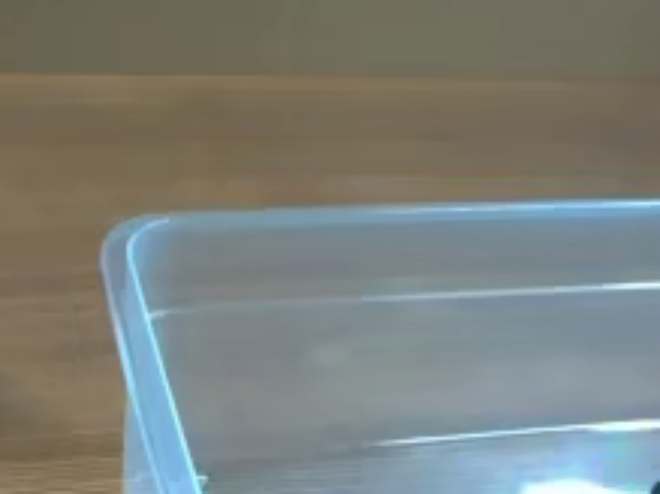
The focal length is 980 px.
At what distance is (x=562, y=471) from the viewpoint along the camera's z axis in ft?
1.247

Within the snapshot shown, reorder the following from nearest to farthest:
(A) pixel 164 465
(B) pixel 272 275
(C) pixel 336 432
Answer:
1. (A) pixel 164 465
2. (B) pixel 272 275
3. (C) pixel 336 432

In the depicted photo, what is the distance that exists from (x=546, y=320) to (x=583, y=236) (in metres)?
0.034

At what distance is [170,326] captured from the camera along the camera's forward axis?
1.011 ft

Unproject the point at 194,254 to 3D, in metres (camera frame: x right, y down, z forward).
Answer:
(-0.042, 0.002, 0.296)

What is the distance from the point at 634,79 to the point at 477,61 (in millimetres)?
127

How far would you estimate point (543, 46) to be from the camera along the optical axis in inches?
28.05

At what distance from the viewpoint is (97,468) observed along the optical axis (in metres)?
0.334

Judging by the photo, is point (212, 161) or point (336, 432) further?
point (212, 161)

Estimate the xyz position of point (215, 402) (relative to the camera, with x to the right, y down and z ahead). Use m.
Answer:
(-0.040, 0.052, 0.334)

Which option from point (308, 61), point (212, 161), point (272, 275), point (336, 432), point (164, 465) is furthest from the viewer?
point (308, 61)

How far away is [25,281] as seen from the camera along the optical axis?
0.414 metres

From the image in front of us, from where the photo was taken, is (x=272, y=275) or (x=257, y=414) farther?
(x=257, y=414)

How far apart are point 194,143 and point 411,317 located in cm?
24.8

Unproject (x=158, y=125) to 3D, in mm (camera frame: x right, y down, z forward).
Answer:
(-101, -72, 564)

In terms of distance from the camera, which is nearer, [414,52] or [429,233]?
[429,233]

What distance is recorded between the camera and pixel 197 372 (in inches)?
12.73

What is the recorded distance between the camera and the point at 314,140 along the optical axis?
58.1cm

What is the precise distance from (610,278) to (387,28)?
1.127 feet

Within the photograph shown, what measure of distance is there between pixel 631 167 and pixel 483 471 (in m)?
0.305

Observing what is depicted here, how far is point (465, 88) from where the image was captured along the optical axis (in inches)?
27.10

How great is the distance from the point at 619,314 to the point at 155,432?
0.699 ft

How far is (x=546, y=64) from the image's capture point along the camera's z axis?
0.721m
